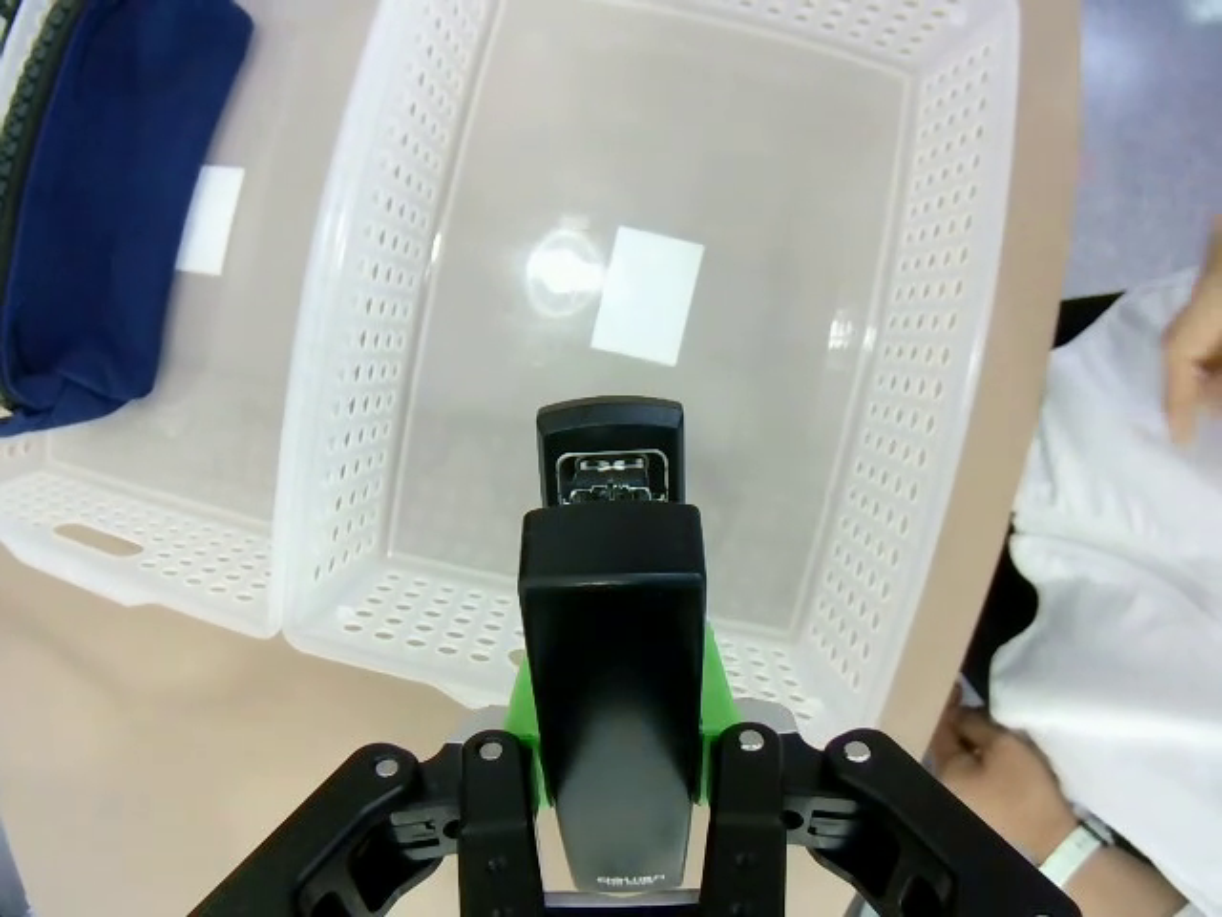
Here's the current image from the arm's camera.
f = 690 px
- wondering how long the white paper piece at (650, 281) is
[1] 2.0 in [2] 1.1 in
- [1]
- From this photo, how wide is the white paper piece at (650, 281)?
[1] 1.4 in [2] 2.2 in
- [1]
